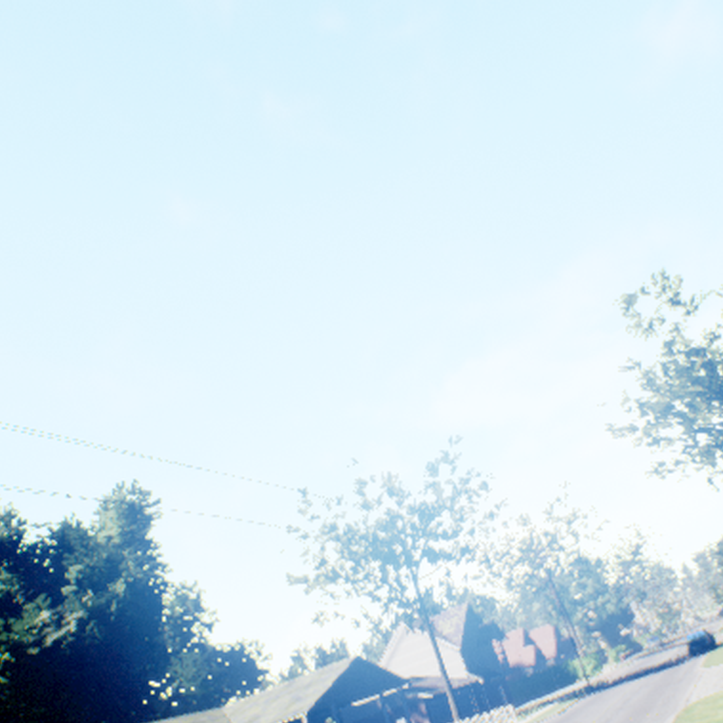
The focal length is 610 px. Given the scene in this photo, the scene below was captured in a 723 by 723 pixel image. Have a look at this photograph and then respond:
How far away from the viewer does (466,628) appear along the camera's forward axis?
60.9 m

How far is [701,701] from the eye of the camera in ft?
63.8

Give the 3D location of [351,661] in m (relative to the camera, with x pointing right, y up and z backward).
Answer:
(-0.44, -17.32, -33.44)

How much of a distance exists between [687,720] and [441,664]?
28087mm

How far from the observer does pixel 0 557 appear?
161 ft

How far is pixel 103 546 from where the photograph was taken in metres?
49.1

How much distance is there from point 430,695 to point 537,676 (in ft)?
75.5

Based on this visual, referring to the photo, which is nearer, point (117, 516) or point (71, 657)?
point (71, 657)

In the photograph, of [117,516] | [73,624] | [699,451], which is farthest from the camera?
[117,516]

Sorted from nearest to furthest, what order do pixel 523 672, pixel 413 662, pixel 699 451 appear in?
pixel 699 451 → pixel 413 662 → pixel 523 672

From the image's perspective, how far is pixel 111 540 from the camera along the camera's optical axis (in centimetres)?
4901

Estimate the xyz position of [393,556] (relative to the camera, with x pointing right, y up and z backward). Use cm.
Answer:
(267, -1517, -4534)

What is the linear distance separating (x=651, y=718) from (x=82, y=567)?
42.7m

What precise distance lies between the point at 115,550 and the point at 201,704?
37685mm

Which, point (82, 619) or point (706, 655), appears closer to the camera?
point (706, 655)

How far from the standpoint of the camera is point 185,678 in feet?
224

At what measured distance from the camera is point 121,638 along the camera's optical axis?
4760 cm

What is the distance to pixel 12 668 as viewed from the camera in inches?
1580

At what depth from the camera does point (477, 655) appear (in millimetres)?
59975

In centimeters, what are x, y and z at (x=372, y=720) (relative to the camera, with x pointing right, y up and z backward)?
(109, -3102, -4931)

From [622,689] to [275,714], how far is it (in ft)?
70.3

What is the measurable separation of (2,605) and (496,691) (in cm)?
4577
